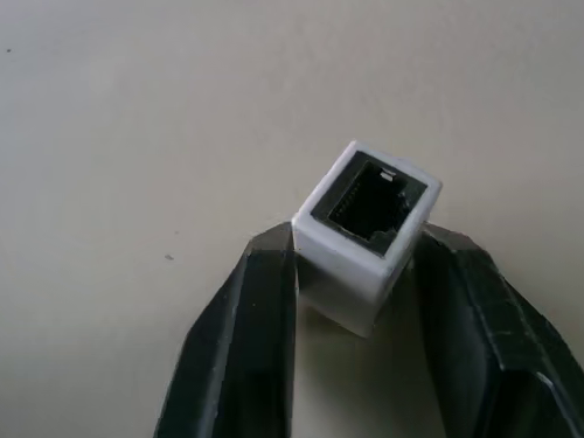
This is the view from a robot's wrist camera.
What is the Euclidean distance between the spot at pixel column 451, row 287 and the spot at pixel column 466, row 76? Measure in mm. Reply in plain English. A string stretched from the spot at pixel column 451, row 287 to the spot at pixel column 466, row 76 would measure 79 mm.
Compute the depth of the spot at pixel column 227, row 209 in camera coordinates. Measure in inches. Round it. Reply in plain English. The spot at pixel column 227, row 209 has a depth from the camera of 4 in.
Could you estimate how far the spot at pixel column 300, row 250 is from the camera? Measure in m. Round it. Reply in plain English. From the lens, the spot at pixel column 300, row 250 is about 0.09 m away.
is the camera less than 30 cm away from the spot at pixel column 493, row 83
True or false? True
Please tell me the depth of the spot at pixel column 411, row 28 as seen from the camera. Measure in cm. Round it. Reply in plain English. The spot at pixel column 411, row 28 has a depth from the camera of 14 cm.
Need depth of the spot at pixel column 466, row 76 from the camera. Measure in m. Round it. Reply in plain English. The spot at pixel column 466, row 76 has a depth from the camera of 0.13 m.
